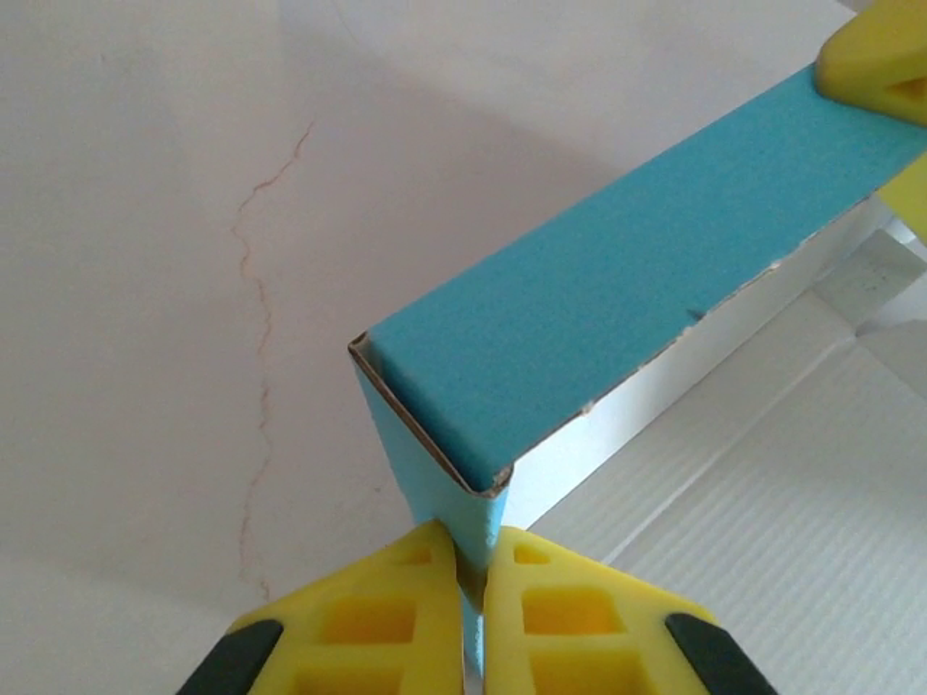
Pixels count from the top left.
(1) lateral offset of the thin card paper box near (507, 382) from the gripper fingers? Tell me briefly.
Solution: Close to 0.4 cm to the right.
